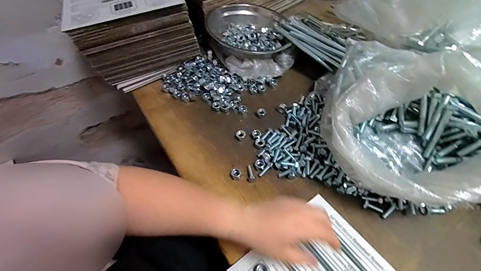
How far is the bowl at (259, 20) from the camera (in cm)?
57.2
